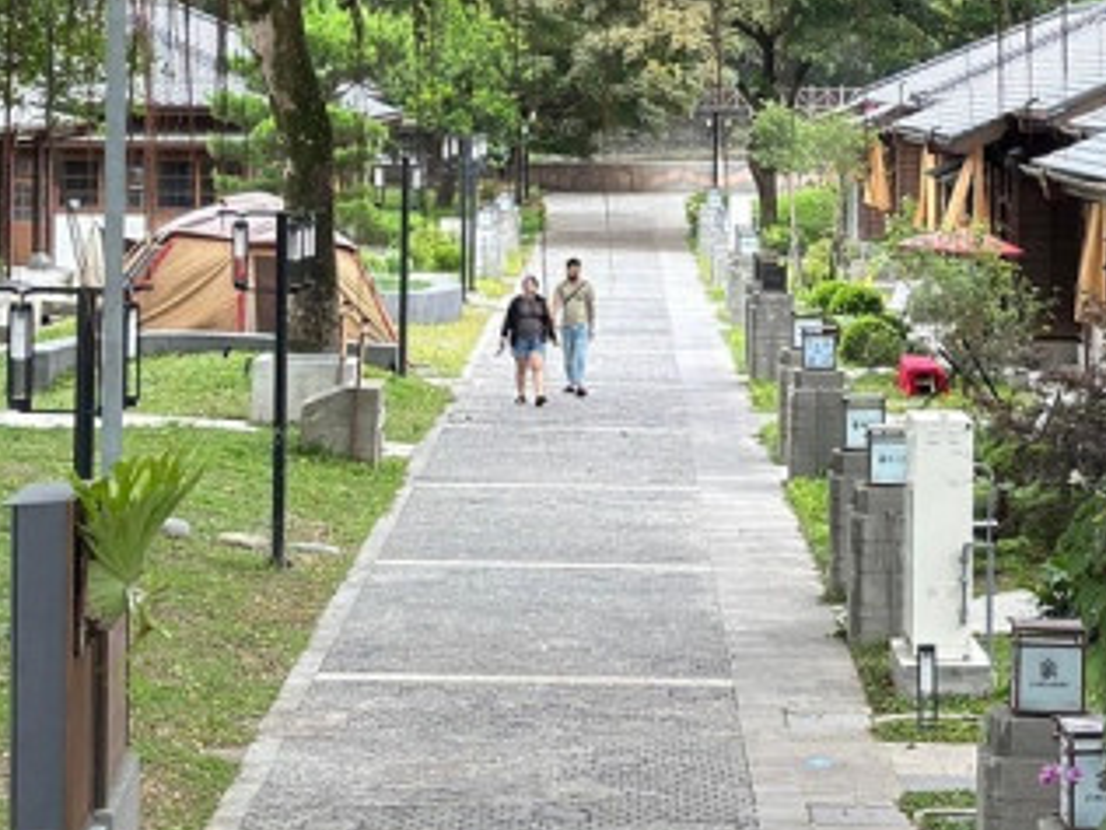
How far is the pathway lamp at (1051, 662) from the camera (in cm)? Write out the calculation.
Edge pixels: (1048, 618), (1048, 718)
Actual size ≈ 34.5 cm
Size in pixels = 718 - 618 = 100 px
Focal length ≈ 2990 px
Depth = focal length × actual size / size in pixels = 2990 × 34.5 / 100 = 1031.5 cm
